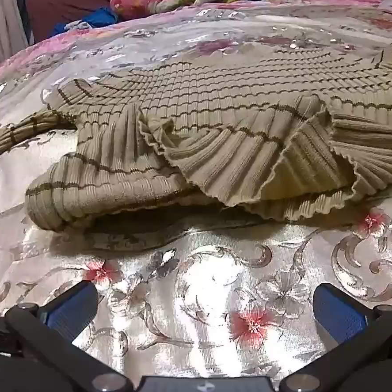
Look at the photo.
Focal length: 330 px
Could you figure out which of pixel (198, 321) and pixel (182, 272) is farther away?
Answer: Pixel (182, 272)
So how far away from us is the floral bedspread at pixel (203, 278) in this picture? Roughly is fine.
Answer: 19 centimeters
In terms of depth, which comes first from the camera: pixel (347, 166) or pixel (112, 75)?
Answer: Pixel (347, 166)
